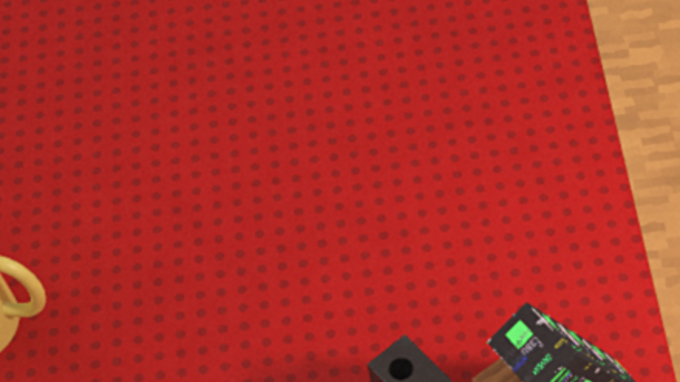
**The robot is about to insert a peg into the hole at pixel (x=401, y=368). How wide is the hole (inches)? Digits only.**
0.6

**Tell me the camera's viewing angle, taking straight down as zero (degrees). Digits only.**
34

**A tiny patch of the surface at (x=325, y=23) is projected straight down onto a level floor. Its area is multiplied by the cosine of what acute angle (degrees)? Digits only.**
0

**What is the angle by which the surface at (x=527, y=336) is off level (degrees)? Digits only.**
25

